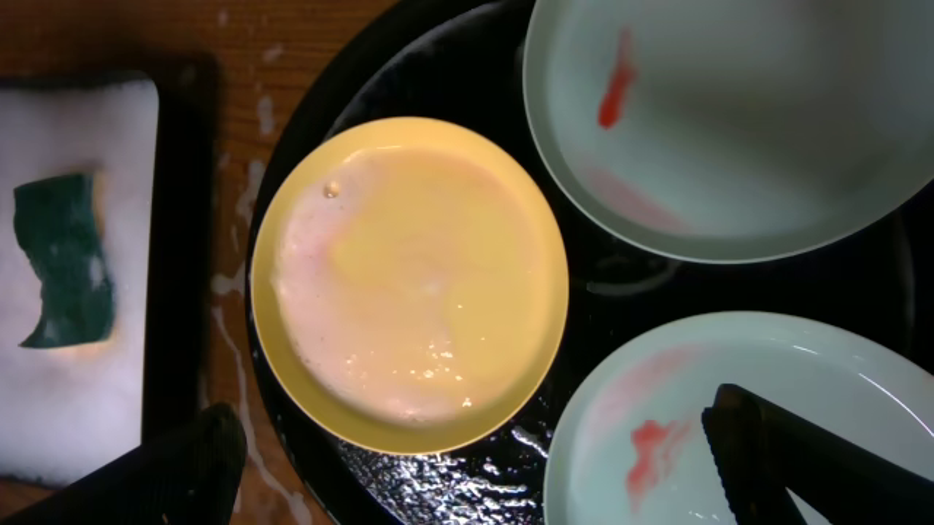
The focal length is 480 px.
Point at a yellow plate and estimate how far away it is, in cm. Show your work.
Position in the image: (416, 285)
Edge pixels: (410, 118), (410, 452)
Size in pixels = 452 - 118 = 334 px
Real size ≈ 18.3 cm
Depth = focal length * real size / size in pixels = 480 * 18.3 / 334 = 26.3 cm
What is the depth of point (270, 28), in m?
0.309
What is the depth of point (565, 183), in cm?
23.8
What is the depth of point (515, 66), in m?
0.261
